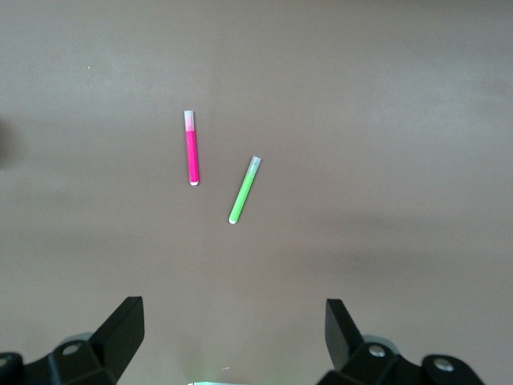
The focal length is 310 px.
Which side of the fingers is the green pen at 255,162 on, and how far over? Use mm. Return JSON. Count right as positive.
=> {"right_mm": 9}
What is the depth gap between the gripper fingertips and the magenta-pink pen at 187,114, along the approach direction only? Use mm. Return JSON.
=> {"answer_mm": 406}
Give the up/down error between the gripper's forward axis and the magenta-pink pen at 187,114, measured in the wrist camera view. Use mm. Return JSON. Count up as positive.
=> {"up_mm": 154}
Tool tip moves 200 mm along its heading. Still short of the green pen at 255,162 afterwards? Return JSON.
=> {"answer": true}
